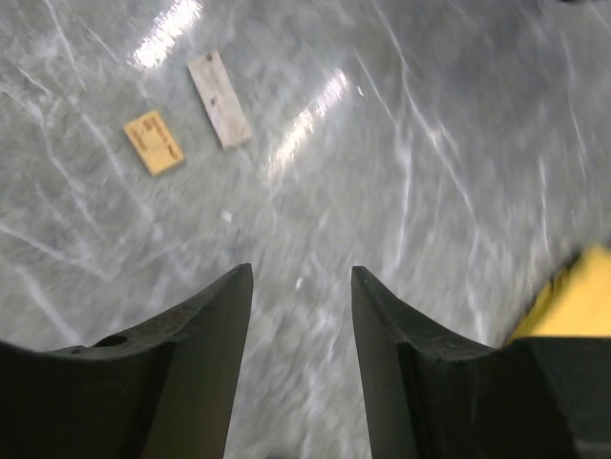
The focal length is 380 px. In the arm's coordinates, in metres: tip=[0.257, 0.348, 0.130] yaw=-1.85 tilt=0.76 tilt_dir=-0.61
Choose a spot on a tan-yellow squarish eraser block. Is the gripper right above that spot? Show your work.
Tan-yellow squarish eraser block: at (151, 139)
Going straight down, the gripper lands at: (256, 227)
Error right in the picture: about -0.062 m
Error up in the picture: about 0.057 m
Picture right, in the arm's axes = (cos(yaw), sin(yaw)) = (cos(-1.85), sin(-1.85)) = (-0.276, -0.961)
Picture up, in the arm's axes = (-sin(yaw), cos(yaw)) = (0.961, -0.276)
Move = error right * picture right + error up * picture up = -0.062 * (-0.276, -0.961) + 0.057 * (0.961, -0.276) = (0.072, 0.044) m
New position = tip + move = (0.257, 0.348) + (0.072, 0.044) = (0.329, 0.392) m
Length of the move = sqrt(0.072^2 + 0.044^2) = 0.084 m
Lined up (within 0.02 m)? 0.084 >= 0.02, so no
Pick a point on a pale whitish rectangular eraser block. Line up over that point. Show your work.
Pale whitish rectangular eraser block: at (208, 74)
Going straight down, the gripper lands at: (256, 227)
Error right in the picture: about -0.029 m
Error up in the picture: about 0.096 m
Picture right, in the arm's axes = (cos(yaw), sin(yaw)) = (cos(-1.85), sin(-1.85)) = (-0.276, -0.961)
Picture up, in the arm's axes = (-sin(yaw), cos(yaw)) = (0.961, -0.276)
Move = error right * picture right + error up * picture up = -0.029 * (-0.276, -0.961) + 0.096 * (0.961, -0.276) = (0.100, 0.001) m
New position = tip + move = (0.257, 0.348) + (0.100, 0.001) = (0.357, 0.349) m
Length of the move = sqrt(0.100^2 + 0.001^2) = 0.100 m
Lined up before moving (within 0.02 m)? 0.100 >= 0.02, so no
